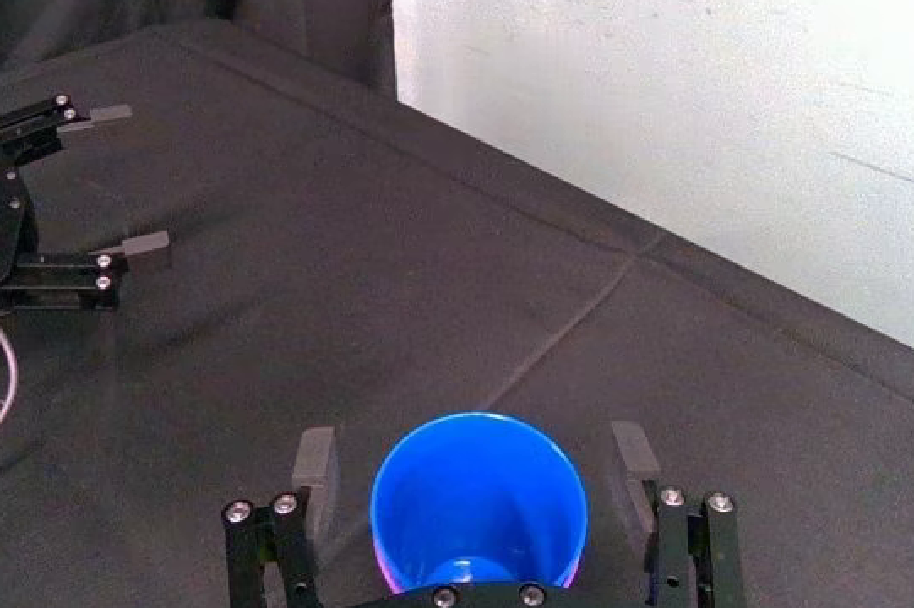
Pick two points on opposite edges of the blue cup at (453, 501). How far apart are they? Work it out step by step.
Actual size ~ 6.6 cm
Endpoints: (370, 505), (586, 496)
Size in pixels = sqrt((586 - 370)**2 + (505 - 496)**2) = 216 px
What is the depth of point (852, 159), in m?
0.587
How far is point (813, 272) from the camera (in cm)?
66.3
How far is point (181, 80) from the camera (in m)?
0.633
